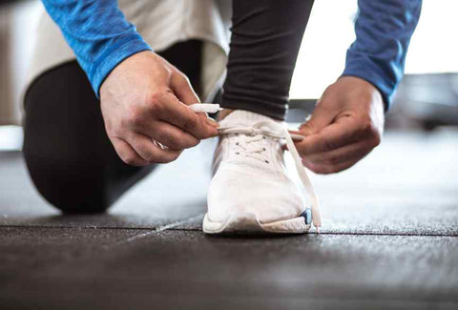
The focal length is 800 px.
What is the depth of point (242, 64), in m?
0.90
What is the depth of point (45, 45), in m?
1.15
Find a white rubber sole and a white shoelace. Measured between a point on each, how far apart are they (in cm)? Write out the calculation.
White rubber sole: at (254, 225), depth ~ 76.7 cm
White shoelace: at (260, 148), depth ~ 85.3 cm
Gap in the image plane ~ 7.6 cm
Depth gap = 85.3 - 76.7 = 8.6 cm
Distance = sqrt(gap in the image plane**2 + depth gap**2) = sqrt(7.6**2 + 8.6**2) = 11.5 cm
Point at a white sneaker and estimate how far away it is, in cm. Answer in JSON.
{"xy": [257, 180], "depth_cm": 81.0}
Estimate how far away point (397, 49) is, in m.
0.94
